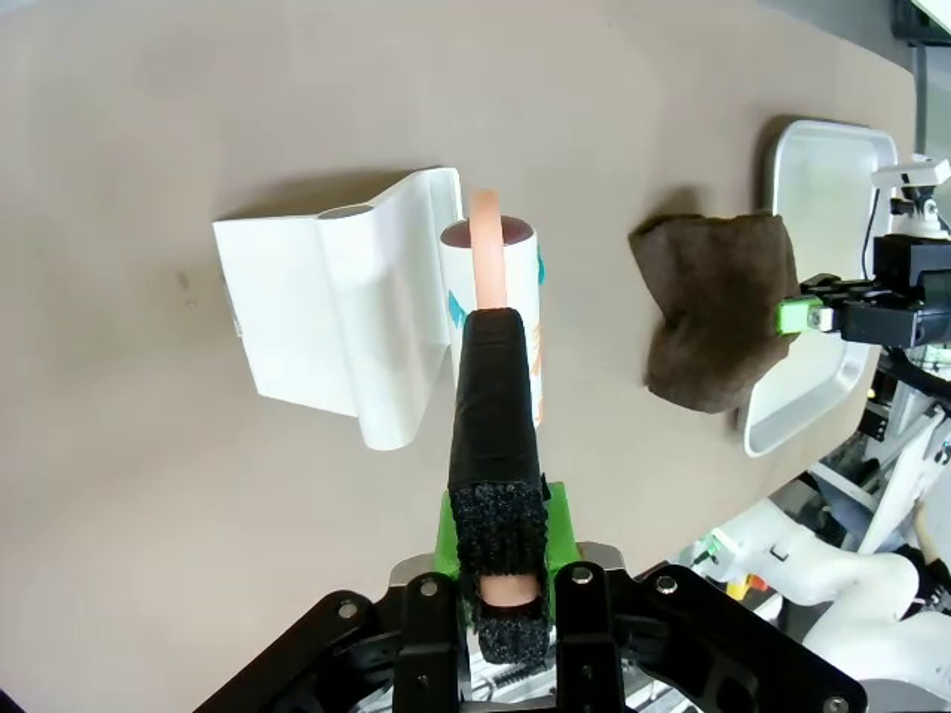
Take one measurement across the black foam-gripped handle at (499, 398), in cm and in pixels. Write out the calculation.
Actual span: about 1.9 cm
Opposite edges: (456, 399), (531, 398)
Span in the image = sqrt((531 - 456)^2 + (399 - 398)^2) = 75 px
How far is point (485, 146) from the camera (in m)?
0.297
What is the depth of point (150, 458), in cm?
27.6
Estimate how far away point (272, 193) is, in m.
0.254
